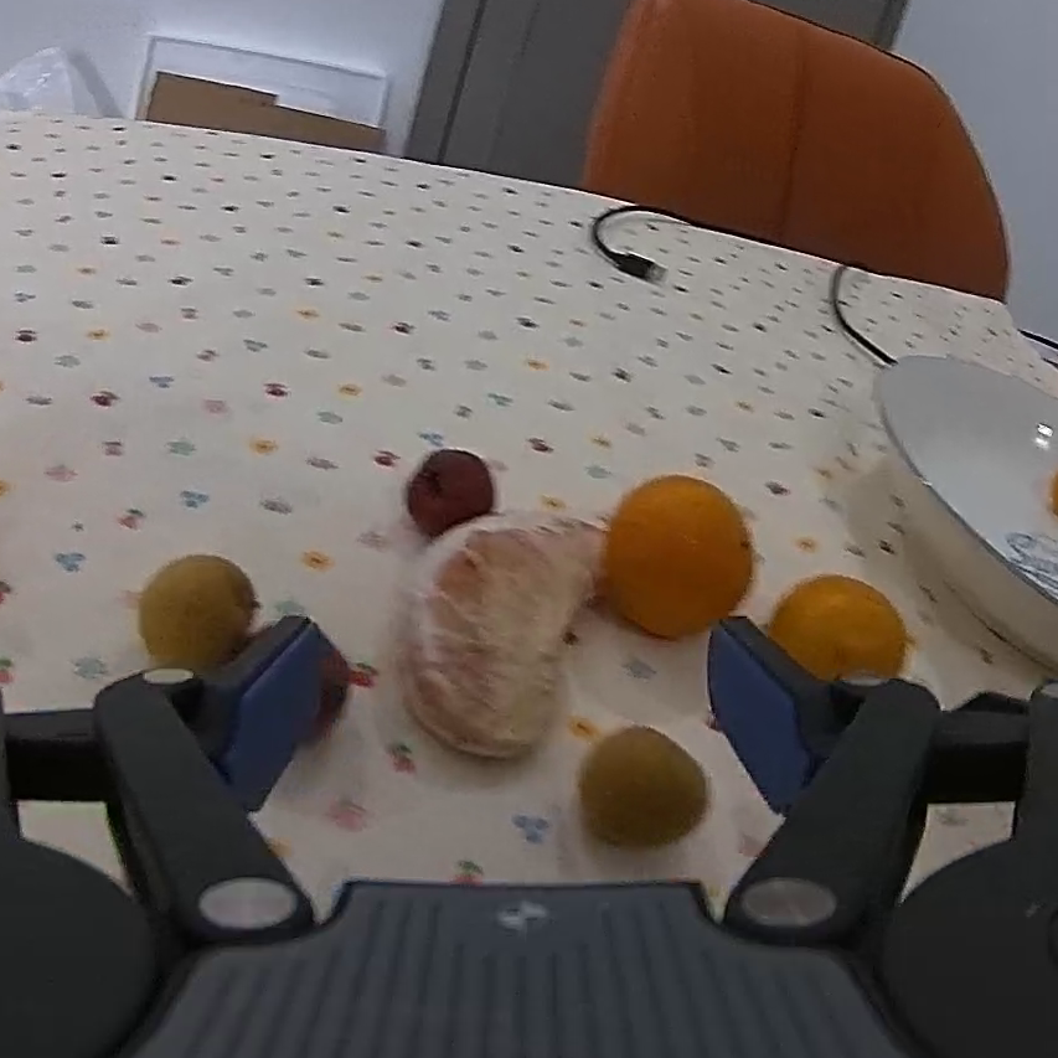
Prompt: Suppose a half-photo thumbnail must exclude the part of the white plate at (980,445). Which half, left or right, should it show?
(A) left (B) right
Response: (A) left

Prompt: Which side of the orange at (677,574), right or left from the camera's view, can a gripper come in from sideways with no risk of bumping the peeled pomelo segment?
(A) right (B) left
Response: (A) right

Prompt: Sliding the dark red small fruit at (450,490) straight sideways in the image until it meets the orange at (677,574), which direction would it travel: left or right?
(A) left (B) right
Response: (B) right

